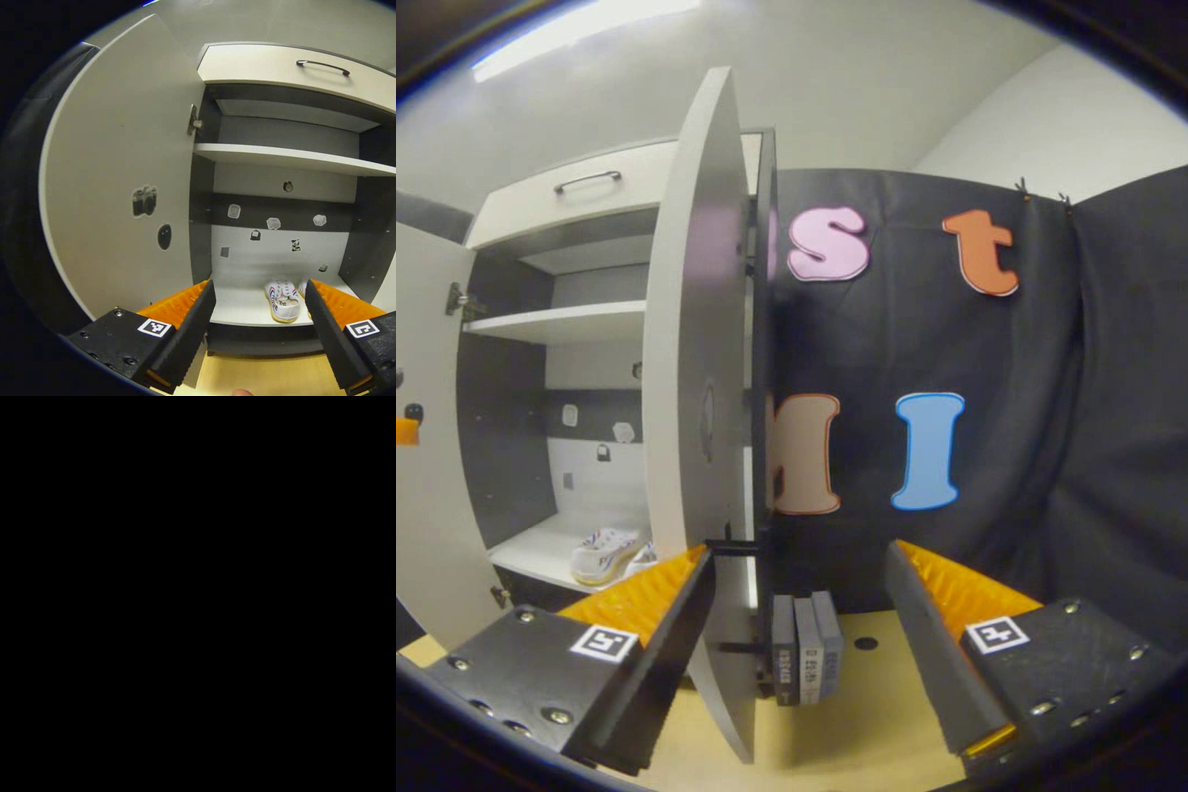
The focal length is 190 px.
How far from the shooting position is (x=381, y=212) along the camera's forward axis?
0.881 feet

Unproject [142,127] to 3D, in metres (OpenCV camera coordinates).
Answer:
(-0.055, -0.071, 0.153)

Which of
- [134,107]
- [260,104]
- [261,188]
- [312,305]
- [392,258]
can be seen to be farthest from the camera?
[261,188]

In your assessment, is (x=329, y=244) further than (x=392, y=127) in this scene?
Yes

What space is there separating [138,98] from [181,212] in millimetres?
184

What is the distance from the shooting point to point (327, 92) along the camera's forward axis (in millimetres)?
210

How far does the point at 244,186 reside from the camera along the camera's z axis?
54.0 cm

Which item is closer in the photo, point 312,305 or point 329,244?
point 312,305

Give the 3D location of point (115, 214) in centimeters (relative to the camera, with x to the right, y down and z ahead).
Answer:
(-6.7, 1.3, 13.5)

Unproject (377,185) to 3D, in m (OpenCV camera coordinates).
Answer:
(0.445, -0.044, 0.296)

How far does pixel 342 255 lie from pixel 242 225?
1.232ft

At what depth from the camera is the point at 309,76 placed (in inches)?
8.13

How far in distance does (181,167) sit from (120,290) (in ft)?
0.617

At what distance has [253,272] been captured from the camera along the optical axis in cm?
55.3

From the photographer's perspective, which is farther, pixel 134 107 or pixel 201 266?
pixel 201 266

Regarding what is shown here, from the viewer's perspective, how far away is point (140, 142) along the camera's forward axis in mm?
155

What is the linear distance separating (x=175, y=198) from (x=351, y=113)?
15.47 inches

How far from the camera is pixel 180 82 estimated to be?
0.187m

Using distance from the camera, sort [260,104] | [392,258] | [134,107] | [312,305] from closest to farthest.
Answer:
[312,305] < [134,107] < [392,258] < [260,104]

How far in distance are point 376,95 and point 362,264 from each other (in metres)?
0.493

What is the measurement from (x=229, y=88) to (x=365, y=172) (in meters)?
0.349

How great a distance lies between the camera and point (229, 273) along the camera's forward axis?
0.567 m

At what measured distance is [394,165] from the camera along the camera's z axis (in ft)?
0.728
